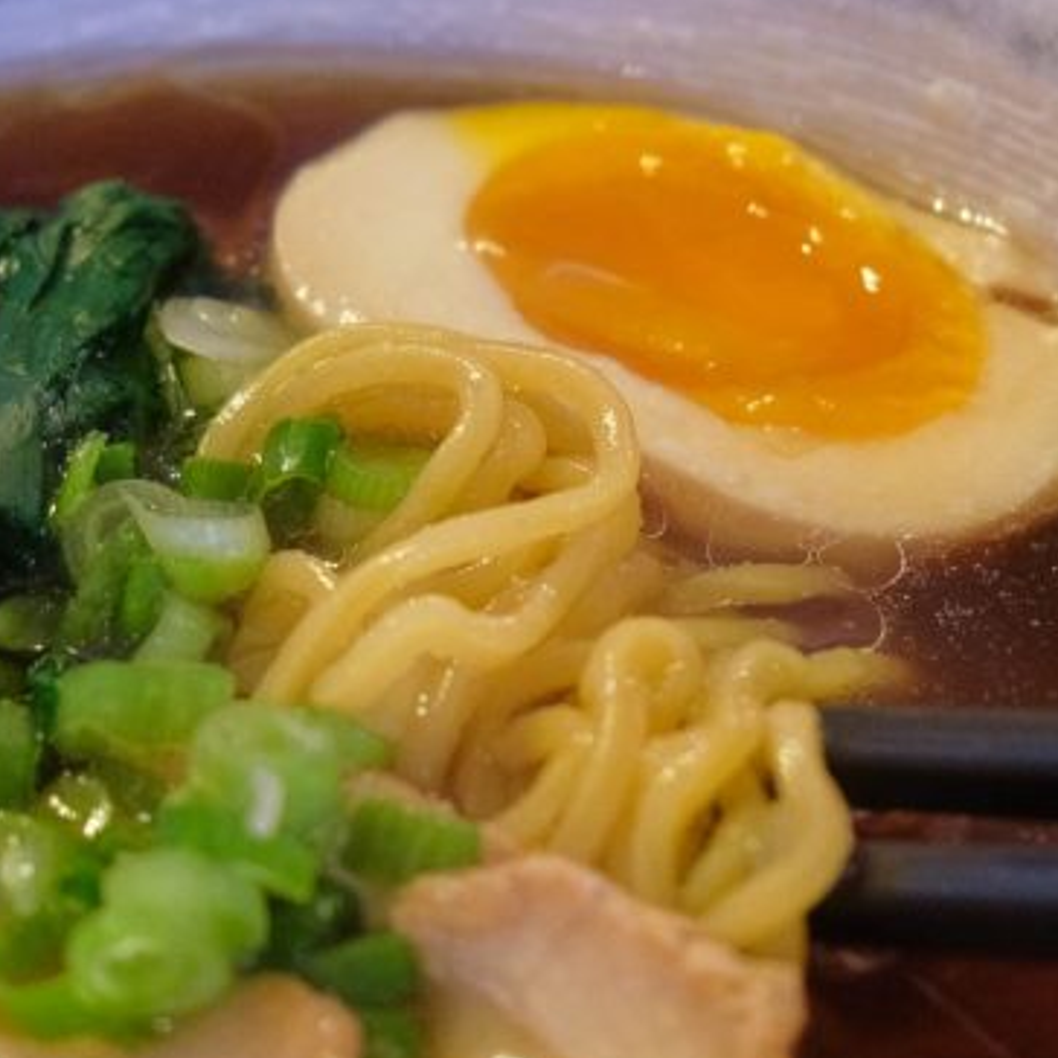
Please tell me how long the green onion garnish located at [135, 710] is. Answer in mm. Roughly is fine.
10

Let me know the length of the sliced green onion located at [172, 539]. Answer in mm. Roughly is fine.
12

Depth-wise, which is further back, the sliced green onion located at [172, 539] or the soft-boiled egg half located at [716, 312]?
soft-boiled egg half

